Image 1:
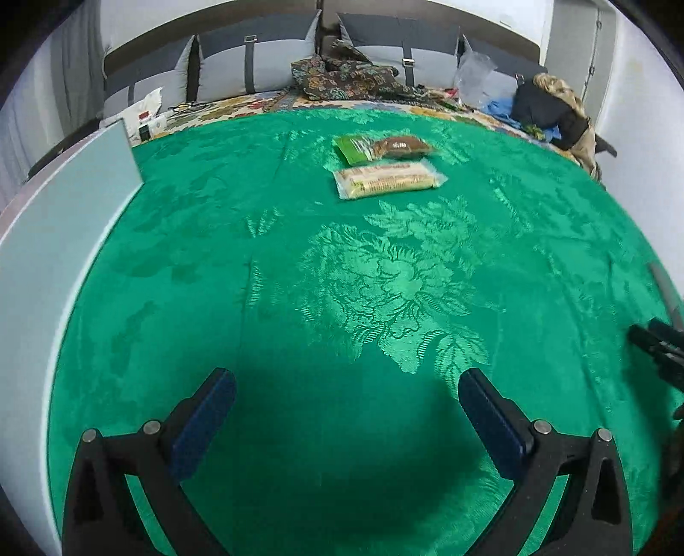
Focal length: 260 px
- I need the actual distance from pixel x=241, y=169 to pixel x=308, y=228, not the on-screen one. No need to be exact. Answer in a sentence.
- It comes to 14 cm.
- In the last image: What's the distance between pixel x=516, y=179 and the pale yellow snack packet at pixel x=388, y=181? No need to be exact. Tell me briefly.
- 21 cm or so.
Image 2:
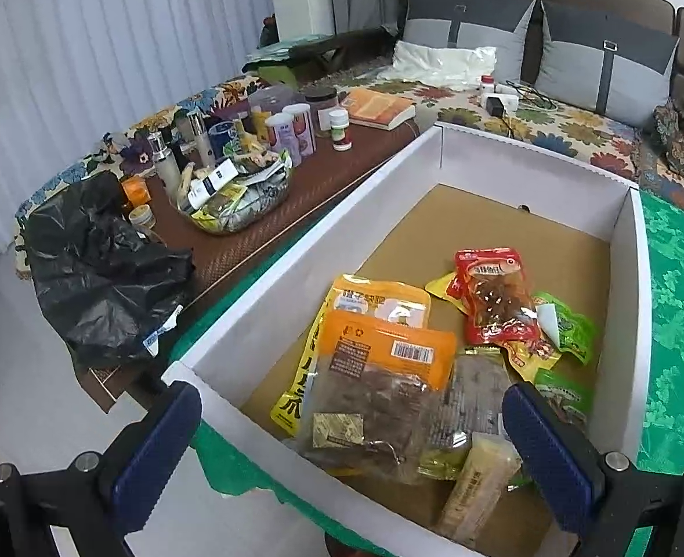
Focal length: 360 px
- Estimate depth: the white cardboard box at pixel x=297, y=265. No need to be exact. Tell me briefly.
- 35 cm from the camera.
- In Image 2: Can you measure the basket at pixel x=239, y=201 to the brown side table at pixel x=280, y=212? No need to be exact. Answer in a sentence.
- My estimate is 9 cm.
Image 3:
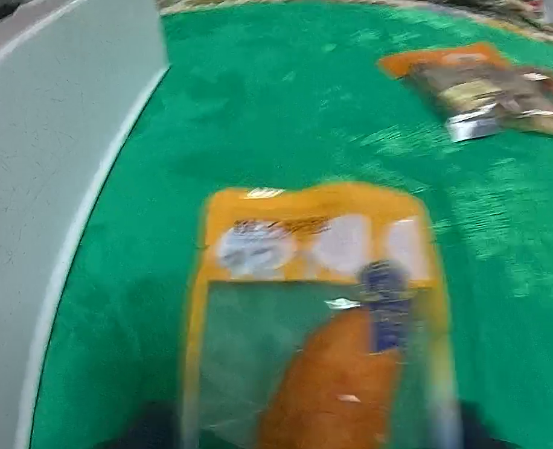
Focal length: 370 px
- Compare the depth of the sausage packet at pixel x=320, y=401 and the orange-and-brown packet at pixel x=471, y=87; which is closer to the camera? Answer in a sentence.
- The sausage packet is the nearer one.
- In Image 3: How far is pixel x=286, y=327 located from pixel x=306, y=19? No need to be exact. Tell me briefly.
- Roughly 37 cm.
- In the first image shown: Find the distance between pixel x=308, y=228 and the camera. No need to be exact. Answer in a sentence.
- The camera is 19 cm from pixel x=308, y=228.
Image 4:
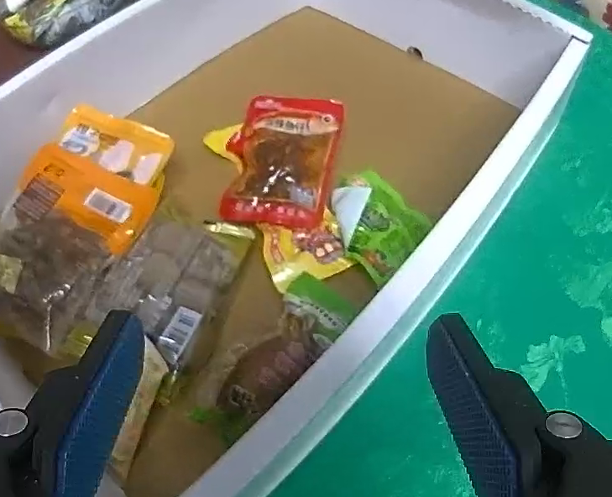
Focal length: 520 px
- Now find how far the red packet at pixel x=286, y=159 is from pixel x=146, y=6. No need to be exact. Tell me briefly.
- About 20 cm apart.
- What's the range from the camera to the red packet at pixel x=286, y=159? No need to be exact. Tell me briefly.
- 37 cm or so.
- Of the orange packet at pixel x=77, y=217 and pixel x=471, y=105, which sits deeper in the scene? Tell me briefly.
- Pixel x=471, y=105, by depth.
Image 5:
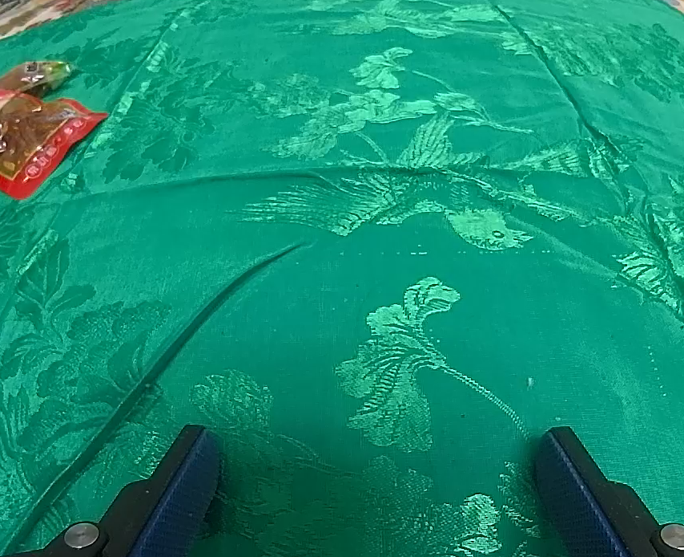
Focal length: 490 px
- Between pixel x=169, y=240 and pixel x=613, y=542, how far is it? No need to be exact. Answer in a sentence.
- I get 16 cm.
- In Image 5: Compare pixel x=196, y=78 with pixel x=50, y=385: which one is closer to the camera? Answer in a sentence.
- It's pixel x=50, y=385.
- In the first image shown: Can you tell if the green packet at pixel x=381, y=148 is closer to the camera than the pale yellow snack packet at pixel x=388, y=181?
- no
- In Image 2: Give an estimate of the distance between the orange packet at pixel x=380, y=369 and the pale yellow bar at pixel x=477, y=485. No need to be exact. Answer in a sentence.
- They're about 12 cm apart.
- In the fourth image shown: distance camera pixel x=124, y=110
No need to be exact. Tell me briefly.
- Roughly 44 cm.
